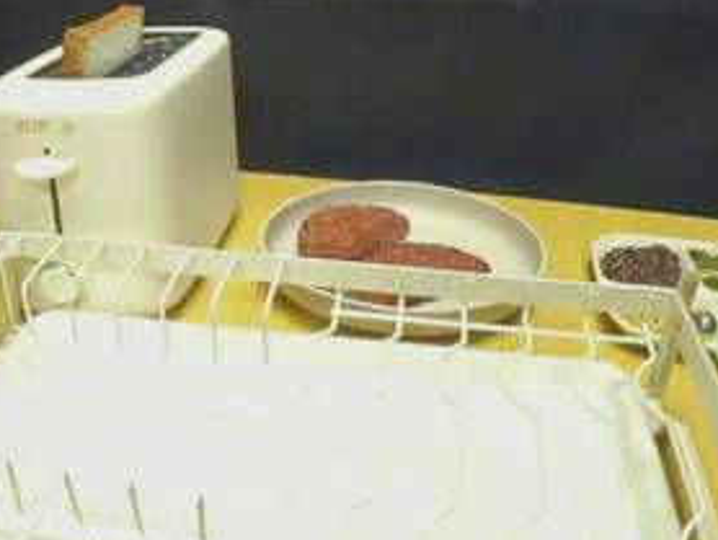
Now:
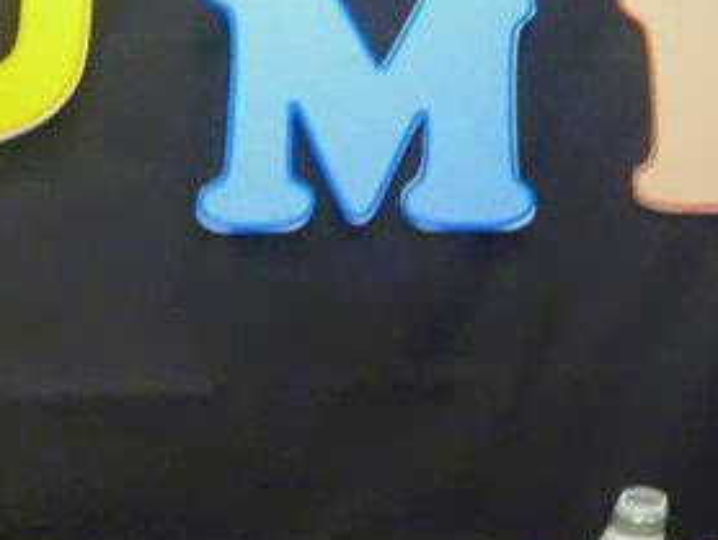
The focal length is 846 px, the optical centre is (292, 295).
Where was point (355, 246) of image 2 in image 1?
out of view
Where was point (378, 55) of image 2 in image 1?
out of view
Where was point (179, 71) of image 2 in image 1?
out of view
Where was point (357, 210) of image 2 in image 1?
out of view
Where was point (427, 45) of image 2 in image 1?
out of view
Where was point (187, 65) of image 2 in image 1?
out of view
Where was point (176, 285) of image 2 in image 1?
out of view
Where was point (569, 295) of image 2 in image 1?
out of view
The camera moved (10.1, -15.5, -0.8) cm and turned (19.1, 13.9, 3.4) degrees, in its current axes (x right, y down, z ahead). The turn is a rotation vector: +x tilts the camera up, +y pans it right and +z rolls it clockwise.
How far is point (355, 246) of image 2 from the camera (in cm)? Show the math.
Match in image 1: out of view, so can't triangulate
Depth: about 84.0 cm
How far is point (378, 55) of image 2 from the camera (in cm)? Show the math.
Match in image 1: out of view, so can't triangulate
Depth: about 82.4 cm
